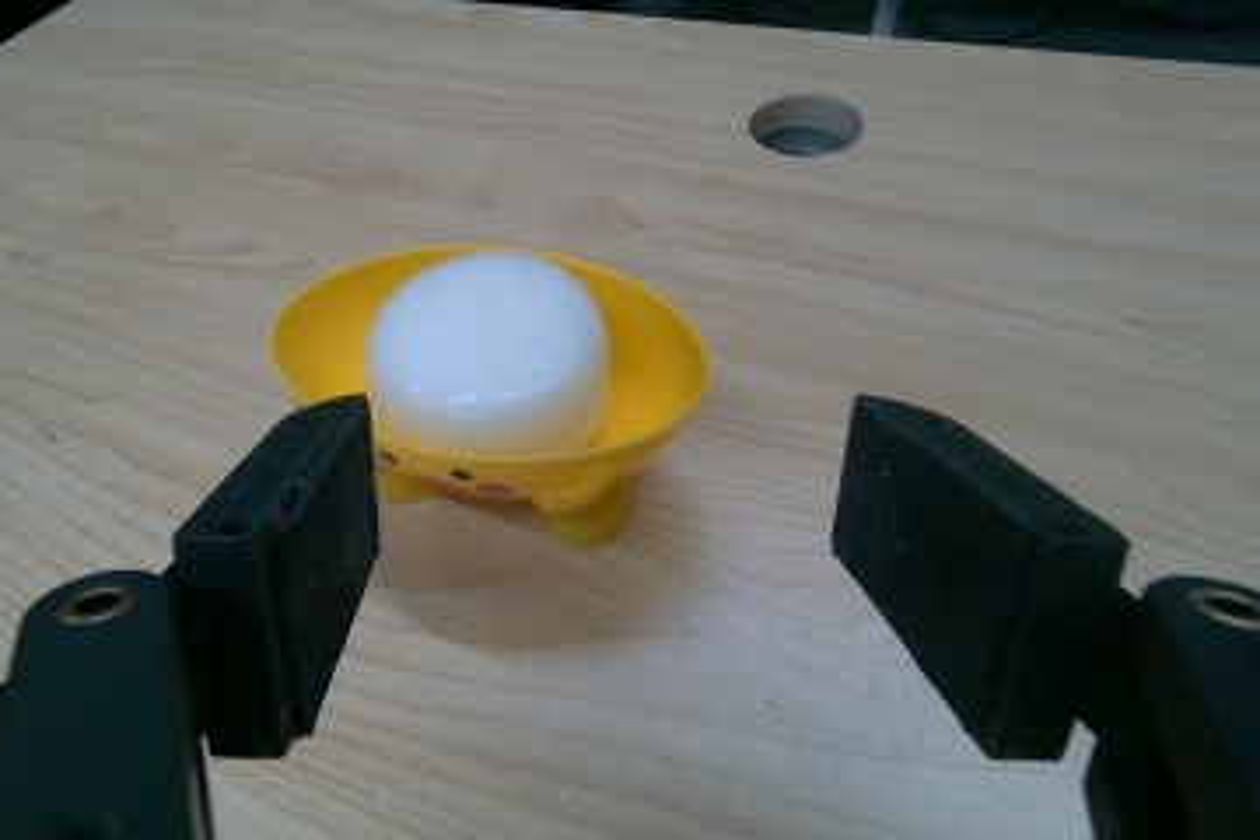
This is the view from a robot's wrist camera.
narrower than 3 cm, the white ball?
(1) Yes
(2) No
2

What's the range from the camera to the white ball?
(1) 19.4 cm
(2) 10.1 cm
1

What's the distance from my viewpoint to the yellow bowl?
(1) 32.3 cm
(2) 91.5 cm
(3) 54.4 cm
(4) 19.2 cm
4

